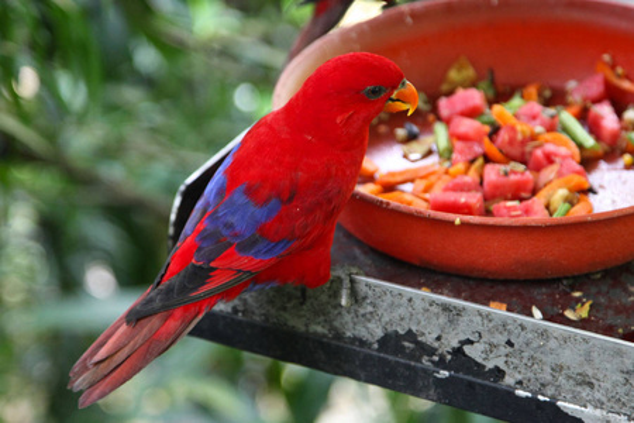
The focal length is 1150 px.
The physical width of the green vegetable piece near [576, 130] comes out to 0.01 metres.
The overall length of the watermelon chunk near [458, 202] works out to 0.03 metres.
